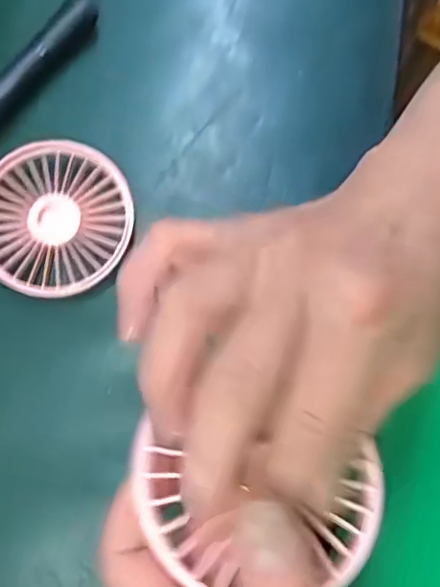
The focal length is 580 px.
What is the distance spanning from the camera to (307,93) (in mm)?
371

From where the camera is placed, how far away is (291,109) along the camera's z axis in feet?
1.211

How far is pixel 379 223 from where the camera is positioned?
19.4 cm

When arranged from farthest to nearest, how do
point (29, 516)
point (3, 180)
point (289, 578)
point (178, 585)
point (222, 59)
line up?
point (222, 59), point (3, 180), point (29, 516), point (178, 585), point (289, 578)

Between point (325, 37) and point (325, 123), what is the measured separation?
5.8cm

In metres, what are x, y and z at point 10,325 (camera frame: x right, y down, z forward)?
(-0.121, 0.019, 0.327)

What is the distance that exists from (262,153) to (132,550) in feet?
0.824

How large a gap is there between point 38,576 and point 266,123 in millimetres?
291

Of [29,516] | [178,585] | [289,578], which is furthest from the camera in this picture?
[29,516]

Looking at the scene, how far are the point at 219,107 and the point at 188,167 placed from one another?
0.043m

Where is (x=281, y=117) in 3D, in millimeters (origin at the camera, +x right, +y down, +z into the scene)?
(36, -106, 367)

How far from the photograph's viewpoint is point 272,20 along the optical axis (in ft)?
1.278

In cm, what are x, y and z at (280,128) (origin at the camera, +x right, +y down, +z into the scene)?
(3.6, -9.9, 36.5)

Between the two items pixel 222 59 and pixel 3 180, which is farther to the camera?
pixel 222 59

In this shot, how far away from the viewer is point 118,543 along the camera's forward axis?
18.1 cm

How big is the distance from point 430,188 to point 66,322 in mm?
206

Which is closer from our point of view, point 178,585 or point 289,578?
point 289,578

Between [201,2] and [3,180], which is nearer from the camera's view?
[3,180]

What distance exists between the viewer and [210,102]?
368mm

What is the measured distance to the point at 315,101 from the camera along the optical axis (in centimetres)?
37.1

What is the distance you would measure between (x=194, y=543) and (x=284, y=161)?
245mm

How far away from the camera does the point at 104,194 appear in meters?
0.337

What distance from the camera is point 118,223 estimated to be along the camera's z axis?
33.6cm
